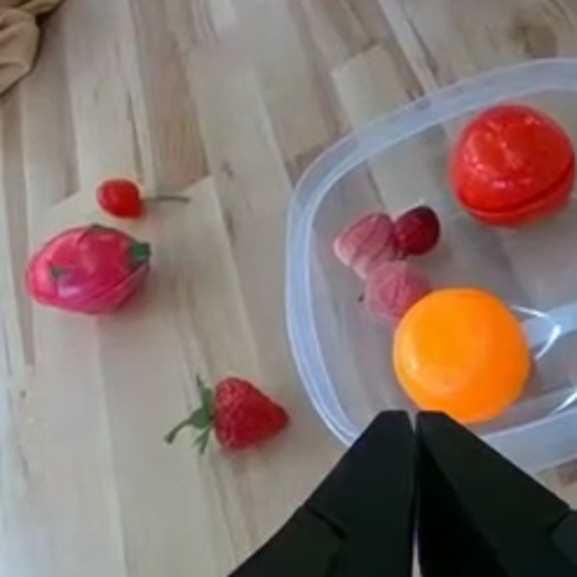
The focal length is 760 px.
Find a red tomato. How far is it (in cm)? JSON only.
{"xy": [512, 158], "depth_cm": 30.8}
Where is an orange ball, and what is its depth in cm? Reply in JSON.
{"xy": [460, 350], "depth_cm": 28.5}
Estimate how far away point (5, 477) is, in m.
0.400
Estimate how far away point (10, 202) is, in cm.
50.3
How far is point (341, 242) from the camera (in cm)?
36.9
